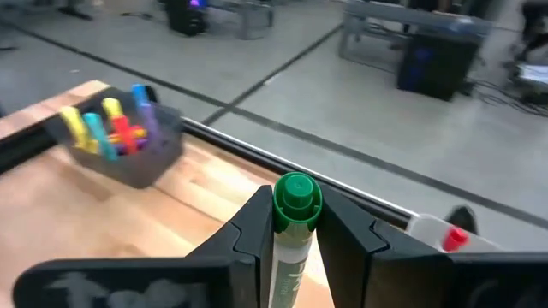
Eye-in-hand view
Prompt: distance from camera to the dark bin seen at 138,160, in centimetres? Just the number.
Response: 42.2

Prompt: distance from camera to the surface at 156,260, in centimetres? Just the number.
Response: 3.5

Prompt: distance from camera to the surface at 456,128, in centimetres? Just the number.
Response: 205.5

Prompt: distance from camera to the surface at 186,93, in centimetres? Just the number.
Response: 235.3

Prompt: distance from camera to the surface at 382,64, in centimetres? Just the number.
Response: 283.0

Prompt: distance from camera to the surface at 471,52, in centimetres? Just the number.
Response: 202.9

